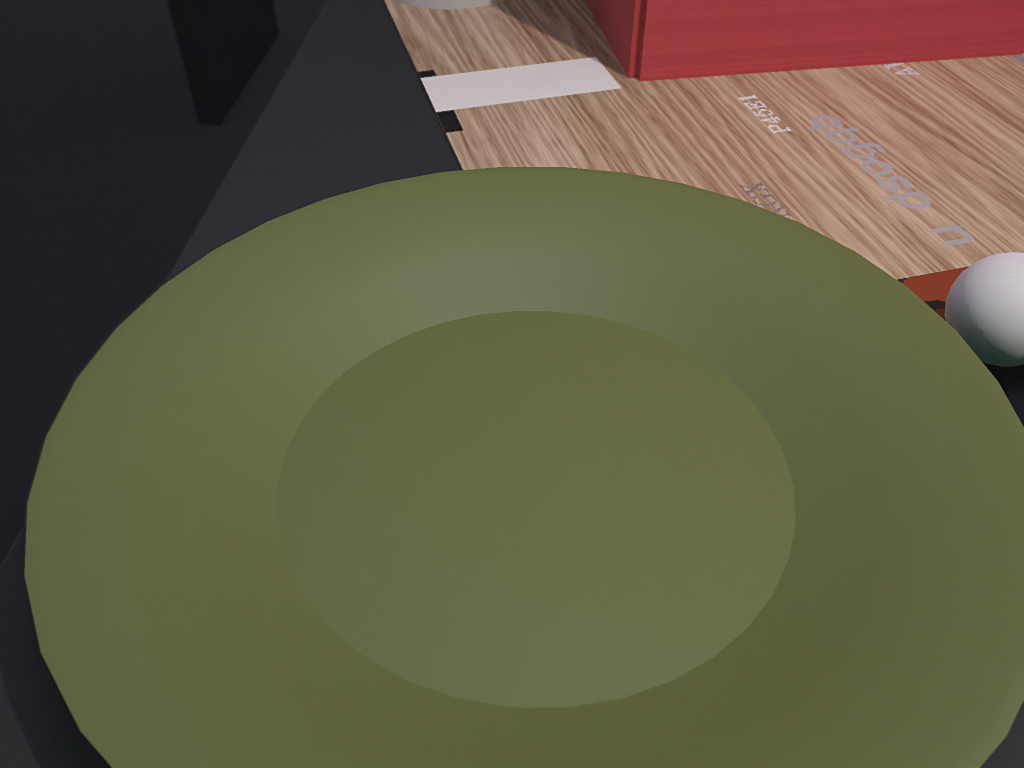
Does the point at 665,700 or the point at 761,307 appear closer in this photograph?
the point at 665,700

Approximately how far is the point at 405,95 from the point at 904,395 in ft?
0.71

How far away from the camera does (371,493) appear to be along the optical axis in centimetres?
18.9

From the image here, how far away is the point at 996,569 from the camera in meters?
0.16

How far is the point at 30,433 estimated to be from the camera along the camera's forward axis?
143.5cm

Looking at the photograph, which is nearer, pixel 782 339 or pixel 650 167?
pixel 782 339

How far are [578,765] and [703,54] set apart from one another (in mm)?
271

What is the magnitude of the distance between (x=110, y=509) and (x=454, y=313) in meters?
0.10

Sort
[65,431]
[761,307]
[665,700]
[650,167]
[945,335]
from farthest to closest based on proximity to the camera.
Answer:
[650,167] → [761,307] → [945,335] → [65,431] → [665,700]

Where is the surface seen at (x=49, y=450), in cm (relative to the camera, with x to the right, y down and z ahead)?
(-8.8, 1.3, 17.4)

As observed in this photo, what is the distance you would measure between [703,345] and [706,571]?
65mm

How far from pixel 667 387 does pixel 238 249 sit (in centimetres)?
10.9

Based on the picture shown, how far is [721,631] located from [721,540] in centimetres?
2.1

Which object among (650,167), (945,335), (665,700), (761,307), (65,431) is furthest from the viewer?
(650,167)

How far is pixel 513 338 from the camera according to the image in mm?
225

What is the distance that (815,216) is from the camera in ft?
0.89

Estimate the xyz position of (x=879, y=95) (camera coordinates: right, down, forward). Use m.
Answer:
(0.133, -0.104, 0.331)

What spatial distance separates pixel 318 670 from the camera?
0.512 feet

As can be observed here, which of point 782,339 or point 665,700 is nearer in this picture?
point 665,700

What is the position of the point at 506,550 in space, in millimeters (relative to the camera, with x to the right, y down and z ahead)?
(-1, 32, 178)

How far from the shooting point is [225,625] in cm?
15.9

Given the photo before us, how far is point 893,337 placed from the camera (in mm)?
203

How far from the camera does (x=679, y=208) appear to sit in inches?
9.45
